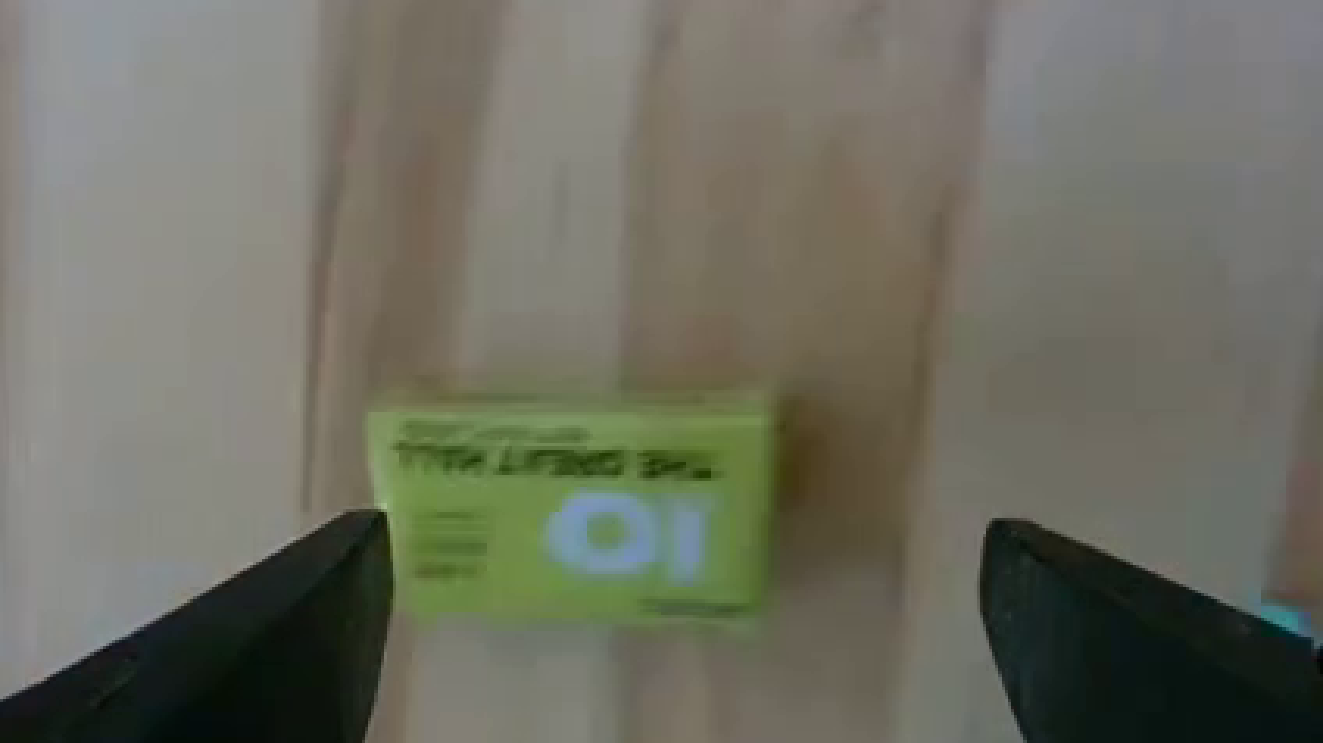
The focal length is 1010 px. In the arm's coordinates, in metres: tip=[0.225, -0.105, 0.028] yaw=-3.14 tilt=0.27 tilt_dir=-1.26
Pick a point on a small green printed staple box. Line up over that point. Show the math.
Small green printed staple box: at (572, 513)
Spot straight below the gripper: (687, 530)
Error right in the picture ≈ -0.014 m
Error up in the picture ≈ 0.002 m
Picture right, in the arm's axes = (cos(yaw), sin(yaw)) = (cos(-3.14), sin(-3.14)) = (-1.000, -0.002)
Picture up, in the arm's axes = (-sin(yaw), cos(yaw)) = (0.002, -1.000)
Move = error right × picture right + error up × picture up = -0.014 × (-1.000, -0.002) + 0.002 × (0.002, -1.000) = (0.014, -0.002) m
New position = tip + move = (0.225, -0.105) + (0.014, -0.002) = (0.239, -0.107) m
Length of the move = √(0.014² + (-0.002)²) = 0.014 m
Lined up already (within 0.02 m)? 0.014 < 0.02, so yes
